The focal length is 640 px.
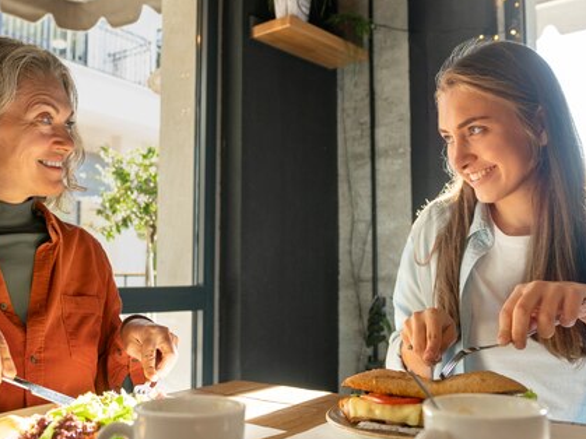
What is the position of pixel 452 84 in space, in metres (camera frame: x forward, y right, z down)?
(1.67, 0.40, -0.34)

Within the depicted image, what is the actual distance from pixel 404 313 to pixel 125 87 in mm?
1627

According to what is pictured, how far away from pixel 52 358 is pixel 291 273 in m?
1.92

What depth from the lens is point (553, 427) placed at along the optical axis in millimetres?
1026

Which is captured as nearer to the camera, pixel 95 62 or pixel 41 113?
pixel 41 113

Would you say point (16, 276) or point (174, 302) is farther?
point (174, 302)

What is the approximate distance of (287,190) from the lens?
318cm

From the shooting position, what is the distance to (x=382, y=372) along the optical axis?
3.32 ft

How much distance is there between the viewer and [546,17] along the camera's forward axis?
311 cm

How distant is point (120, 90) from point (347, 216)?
1.40 metres

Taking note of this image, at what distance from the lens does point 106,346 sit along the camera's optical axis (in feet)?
5.01

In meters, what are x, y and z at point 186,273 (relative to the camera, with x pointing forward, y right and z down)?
(2.89, -0.49, 0.25)

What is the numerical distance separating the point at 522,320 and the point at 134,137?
207 centimetres

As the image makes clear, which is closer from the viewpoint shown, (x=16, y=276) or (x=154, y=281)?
(x=16, y=276)

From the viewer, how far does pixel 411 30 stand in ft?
10.9

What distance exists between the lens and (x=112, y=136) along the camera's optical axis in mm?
2610

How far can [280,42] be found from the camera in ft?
10.2

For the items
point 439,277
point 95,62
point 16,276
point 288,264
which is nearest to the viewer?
point 16,276

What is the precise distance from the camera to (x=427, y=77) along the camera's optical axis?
10.7 feet

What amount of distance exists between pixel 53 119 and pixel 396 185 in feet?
6.93

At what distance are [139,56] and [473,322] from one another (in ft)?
6.25

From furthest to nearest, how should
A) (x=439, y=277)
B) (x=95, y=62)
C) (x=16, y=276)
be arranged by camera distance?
(x=95, y=62)
(x=439, y=277)
(x=16, y=276)

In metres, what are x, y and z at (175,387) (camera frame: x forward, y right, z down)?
(2.88, -0.54, 0.77)
